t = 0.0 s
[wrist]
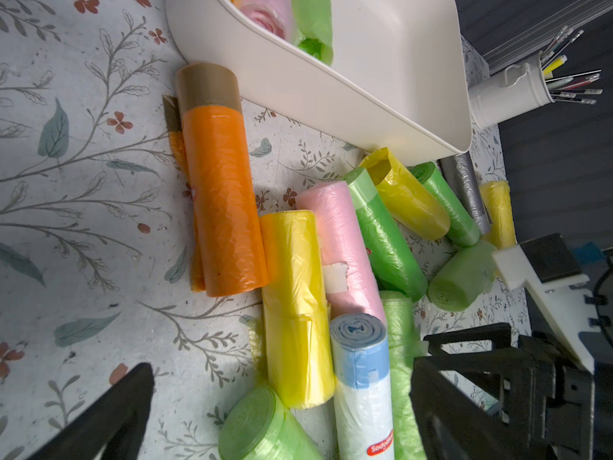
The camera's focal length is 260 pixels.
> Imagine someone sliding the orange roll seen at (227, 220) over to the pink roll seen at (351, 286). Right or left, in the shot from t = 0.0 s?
right
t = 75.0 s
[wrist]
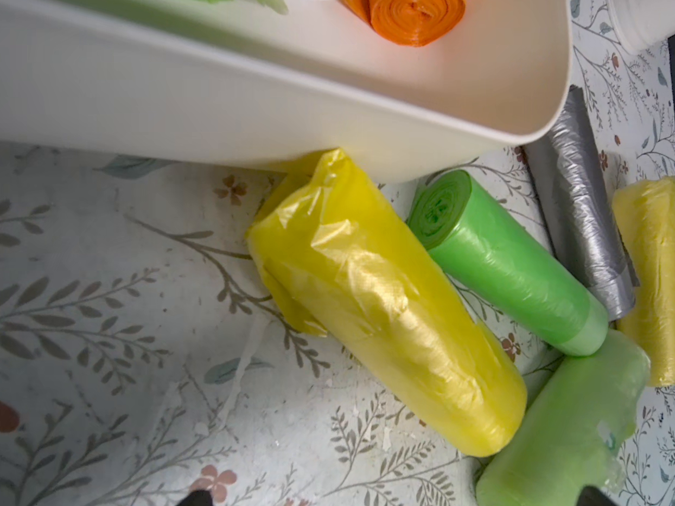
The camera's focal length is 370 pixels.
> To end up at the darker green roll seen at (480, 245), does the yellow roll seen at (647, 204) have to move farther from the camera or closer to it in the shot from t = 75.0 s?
closer
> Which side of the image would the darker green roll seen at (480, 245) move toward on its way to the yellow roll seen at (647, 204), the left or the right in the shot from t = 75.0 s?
right
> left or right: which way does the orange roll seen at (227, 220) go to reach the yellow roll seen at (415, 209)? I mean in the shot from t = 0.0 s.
right
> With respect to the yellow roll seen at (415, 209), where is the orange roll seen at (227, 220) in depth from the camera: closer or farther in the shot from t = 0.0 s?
closer
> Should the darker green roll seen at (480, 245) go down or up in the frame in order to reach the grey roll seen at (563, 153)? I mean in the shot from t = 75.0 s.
up
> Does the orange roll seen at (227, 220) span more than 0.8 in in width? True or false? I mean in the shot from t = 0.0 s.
True.
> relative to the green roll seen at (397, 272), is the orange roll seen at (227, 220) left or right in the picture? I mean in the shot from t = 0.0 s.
left
